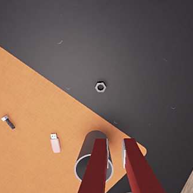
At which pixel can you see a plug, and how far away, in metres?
(55, 143), 0.482 metres

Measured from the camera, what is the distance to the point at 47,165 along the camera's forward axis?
517 mm

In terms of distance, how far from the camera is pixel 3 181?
0.54 metres

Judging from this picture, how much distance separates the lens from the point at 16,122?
0.48m

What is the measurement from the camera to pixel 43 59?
1.386 ft

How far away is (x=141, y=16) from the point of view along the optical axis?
38.6 cm

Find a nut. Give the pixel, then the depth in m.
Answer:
(98, 89), 0.433 m

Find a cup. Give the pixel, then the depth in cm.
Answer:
(87, 152), 39.1 cm

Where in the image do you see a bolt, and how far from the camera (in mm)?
[7,121], 466 mm
